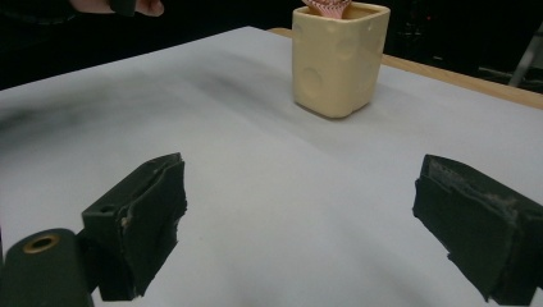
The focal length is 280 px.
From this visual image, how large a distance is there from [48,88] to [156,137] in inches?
10.46

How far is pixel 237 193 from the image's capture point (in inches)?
9.43

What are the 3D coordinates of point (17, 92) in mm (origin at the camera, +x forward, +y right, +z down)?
(429, -393, -94)

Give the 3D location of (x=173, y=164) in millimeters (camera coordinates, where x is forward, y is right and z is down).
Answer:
(85, -30, 3)

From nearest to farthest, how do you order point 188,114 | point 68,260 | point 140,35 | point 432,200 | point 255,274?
point 68,260, point 432,200, point 255,274, point 188,114, point 140,35

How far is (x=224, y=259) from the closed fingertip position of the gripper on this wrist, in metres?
0.11

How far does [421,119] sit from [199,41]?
0.47m

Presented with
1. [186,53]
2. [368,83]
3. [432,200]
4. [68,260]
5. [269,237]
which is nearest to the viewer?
[68,260]

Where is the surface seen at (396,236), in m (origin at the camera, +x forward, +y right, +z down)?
(0.199, 0.090, 0.060)

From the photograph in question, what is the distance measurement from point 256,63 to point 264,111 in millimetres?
166

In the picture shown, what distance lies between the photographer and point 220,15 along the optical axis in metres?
0.70

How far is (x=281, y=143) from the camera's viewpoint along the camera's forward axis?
0.961 ft

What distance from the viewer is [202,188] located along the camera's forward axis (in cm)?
24.6

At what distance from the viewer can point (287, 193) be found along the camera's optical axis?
237 millimetres

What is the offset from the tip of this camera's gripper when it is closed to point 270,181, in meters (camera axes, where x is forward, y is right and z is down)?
(0.138, -0.009, 0.018)

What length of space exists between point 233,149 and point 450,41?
1903 millimetres

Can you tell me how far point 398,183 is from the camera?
0.24 metres

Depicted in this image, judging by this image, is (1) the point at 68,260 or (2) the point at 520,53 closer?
(1) the point at 68,260

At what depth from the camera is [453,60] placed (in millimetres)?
1662

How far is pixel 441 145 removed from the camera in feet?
0.92

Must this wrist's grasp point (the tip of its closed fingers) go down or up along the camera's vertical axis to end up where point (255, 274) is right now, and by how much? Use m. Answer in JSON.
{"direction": "down", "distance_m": 0.073}

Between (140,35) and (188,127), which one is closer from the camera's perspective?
(188,127)

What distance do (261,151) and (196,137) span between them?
80 millimetres

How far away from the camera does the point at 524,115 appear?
313 millimetres

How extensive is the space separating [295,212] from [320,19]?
182mm

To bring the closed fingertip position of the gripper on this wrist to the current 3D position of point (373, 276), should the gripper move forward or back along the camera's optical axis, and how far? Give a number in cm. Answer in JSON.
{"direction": "forward", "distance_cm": 6.5}
